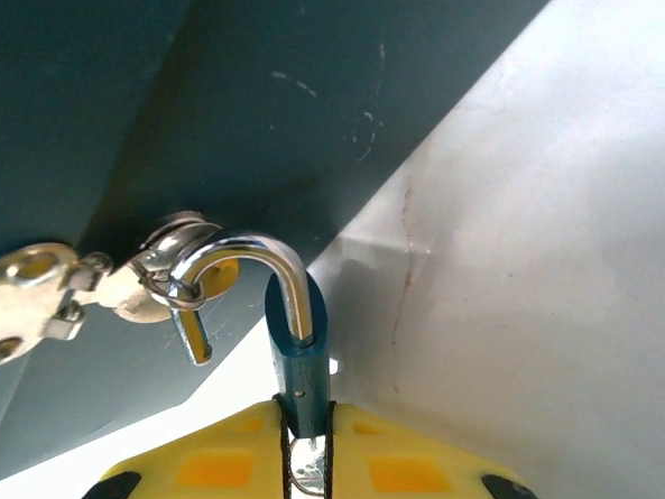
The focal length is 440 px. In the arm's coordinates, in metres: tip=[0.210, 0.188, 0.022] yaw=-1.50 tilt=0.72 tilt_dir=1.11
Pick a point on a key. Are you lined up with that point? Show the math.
Key: at (307, 461)
Spot straight below the gripper: (310, 425)
Offset right in the picture ≈ 0.001 m
Offset up in the picture ≈ -0.007 m
Picture right, in the arm's axes = (cos(yaw), sin(yaw)) = (cos(-1.50), sin(-1.50)) = (0.071, -0.997)
Picture up, in the arm's axes = (-sin(yaw), cos(yaw)) = (0.997, 0.071)
Move = offset right × picture right + offset up × picture up = 0.001 × (0.071, -0.997) + (-0.007) × (0.997, 0.071) = (-0.007, -0.001) m
Target = tip + move = (0.210, 0.188) + (-0.007, -0.001) = (0.203, 0.187) m
Distance to move = √((-0.007)² + (-0.001)²) = 0.007 m
Lined up (within 0.02 m)? 0.007 < 0.02, so yes
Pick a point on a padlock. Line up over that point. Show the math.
Padlock: at (297, 348)
Spot straight below the gripper: (310, 425)
Offset right in the picture ≈ 0.010 m (measured in the arm's xy plane; from this camera angle, the point appears left of the landing spot)
Offset up in the picture ≈ 0.023 m
Picture right, in the arm's axes = (cos(yaw), sin(yaw)) = (cos(-1.50), sin(-1.50)) = (0.071, -0.997)
Picture up, in the arm's axes = (-sin(yaw), cos(yaw)) = (0.997, 0.071)
Move = offset right × picture right + offset up × picture up = 0.010 × (0.071, -0.997) + 0.023 × (0.997, 0.071) = (0.024, -0.008) m
Target = tip + move = (0.210, 0.188) + (0.024, -0.008) = (0.234, 0.180) m
Distance to move = √(0.024² + (-0.008)²) = 0.025 m
Lined up before the move (within 0.02 m)? 0.025 ≥ 0.02, so no
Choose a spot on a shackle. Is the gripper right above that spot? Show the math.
Shackle: at (251, 251)
Spot straight below the gripper: (310, 425)
Offset right in the picture ≈ 0.010 m (measured in the arm's xy plane; from this camera angle, the point appears left of the landing spot)
Offset up in the picture ≈ 0.040 m
Picture right, in the arm's axes = (cos(yaw), sin(yaw)) = (cos(-1.50), sin(-1.50)) = (0.071, -0.997)
Picture up, in the arm's axes = (-sin(yaw), cos(yaw)) = (0.997, 0.071)
Move = offset right × picture right + offset up × picture up = 0.010 × (0.071, -0.997) + 0.040 × (0.997, 0.071) = (0.041, -0.007) m
Target = tip + move = (0.210, 0.188) + (0.041, -0.007) = (0.251, 0.181) m
Distance to move = √(0.041² + (-0.007)²) = 0.042 m
Lined up (within 0.02 m)? 0.042 ≥ 0.02, so no
